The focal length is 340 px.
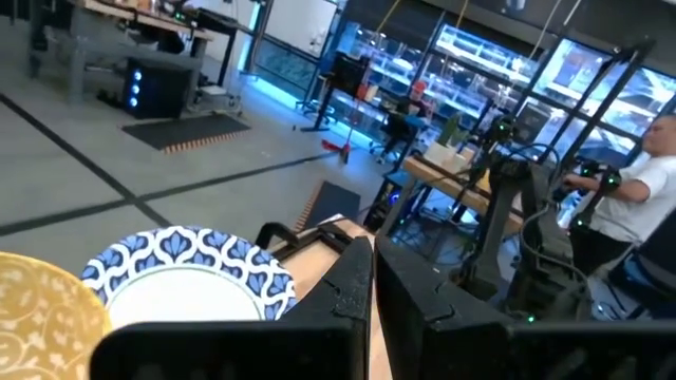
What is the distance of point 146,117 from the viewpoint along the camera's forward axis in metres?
3.124

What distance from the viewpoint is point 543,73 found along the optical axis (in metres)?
4.202

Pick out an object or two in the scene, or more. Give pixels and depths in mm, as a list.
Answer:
- person (634, 201): 2021 mm

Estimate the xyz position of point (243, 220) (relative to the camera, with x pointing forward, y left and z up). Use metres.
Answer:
(2.374, 0.681, -0.187)

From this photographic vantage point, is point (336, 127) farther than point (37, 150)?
Yes

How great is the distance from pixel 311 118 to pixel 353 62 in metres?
1.167

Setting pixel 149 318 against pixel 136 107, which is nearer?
pixel 149 318

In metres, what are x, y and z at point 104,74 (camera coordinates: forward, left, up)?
(3.192, 2.242, 1.122)

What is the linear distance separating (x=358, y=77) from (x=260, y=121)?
4.581ft

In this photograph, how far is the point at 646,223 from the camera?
209.8 centimetres

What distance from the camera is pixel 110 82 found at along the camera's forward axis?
3.230m

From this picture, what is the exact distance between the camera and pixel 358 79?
4444mm

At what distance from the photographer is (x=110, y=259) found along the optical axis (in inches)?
11.84

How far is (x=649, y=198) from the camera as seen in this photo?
2.007 metres

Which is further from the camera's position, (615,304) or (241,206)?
(615,304)

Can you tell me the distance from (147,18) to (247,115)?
1.720 meters

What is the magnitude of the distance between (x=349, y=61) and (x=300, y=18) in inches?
50.67

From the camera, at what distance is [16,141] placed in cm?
208.8
